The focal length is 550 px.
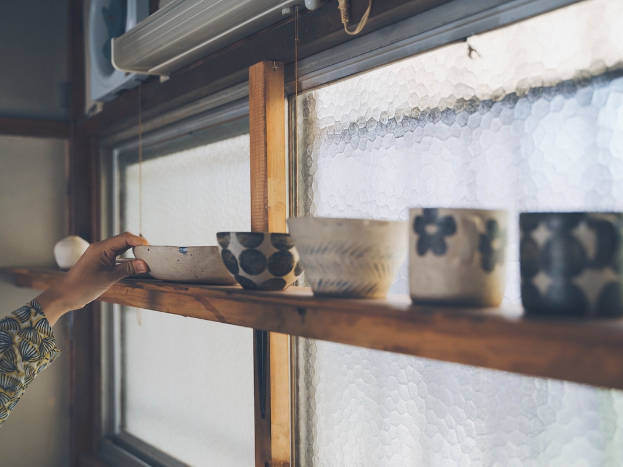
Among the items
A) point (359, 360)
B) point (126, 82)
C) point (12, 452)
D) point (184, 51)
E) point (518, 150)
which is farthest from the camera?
point (12, 452)

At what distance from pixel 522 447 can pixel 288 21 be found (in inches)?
35.9

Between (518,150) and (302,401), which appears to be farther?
(302,401)

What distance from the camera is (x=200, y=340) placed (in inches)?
66.3

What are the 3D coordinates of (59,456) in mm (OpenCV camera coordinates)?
(-1039, 919, 2273)

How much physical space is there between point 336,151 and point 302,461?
2.31ft

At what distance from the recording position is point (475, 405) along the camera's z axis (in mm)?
912

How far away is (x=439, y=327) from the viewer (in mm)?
586

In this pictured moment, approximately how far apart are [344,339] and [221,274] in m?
0.43

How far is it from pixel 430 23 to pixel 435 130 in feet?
0.60

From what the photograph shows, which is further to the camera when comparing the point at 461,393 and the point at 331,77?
the point at 331,77

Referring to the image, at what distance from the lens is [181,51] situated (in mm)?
1387

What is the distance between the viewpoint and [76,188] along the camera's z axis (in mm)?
2217

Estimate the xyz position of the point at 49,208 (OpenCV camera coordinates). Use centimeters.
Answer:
(-109, -10, 229)

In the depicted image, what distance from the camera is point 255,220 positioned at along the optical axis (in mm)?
1192

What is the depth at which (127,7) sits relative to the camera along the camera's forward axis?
1.75 metres

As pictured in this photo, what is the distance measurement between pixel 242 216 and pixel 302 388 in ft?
1.62

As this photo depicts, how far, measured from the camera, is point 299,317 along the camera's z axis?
2.48ft

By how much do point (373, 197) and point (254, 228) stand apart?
0.27m

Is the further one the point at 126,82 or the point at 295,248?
the point at 126,82

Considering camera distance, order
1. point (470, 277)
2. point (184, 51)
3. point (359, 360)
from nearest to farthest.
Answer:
point (470, 277), point (359, 360), point (184, 51)

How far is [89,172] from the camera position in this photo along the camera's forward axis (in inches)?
88.3

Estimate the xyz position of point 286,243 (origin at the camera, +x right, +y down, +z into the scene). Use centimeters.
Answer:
(-4, 2, 89)
